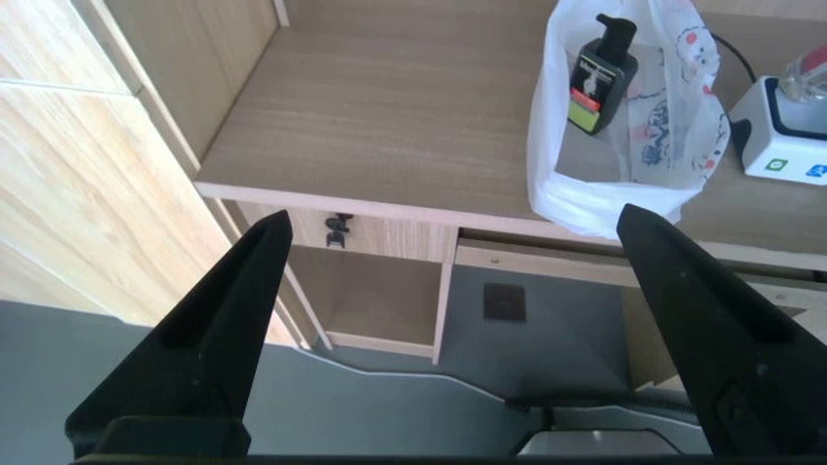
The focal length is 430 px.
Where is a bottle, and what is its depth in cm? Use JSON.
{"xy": [604, 71], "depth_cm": 45.8}
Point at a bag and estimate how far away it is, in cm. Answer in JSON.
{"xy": [644, 165], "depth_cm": 48.5}
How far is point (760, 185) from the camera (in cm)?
48.5
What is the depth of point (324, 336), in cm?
97.9
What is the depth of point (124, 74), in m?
0.378
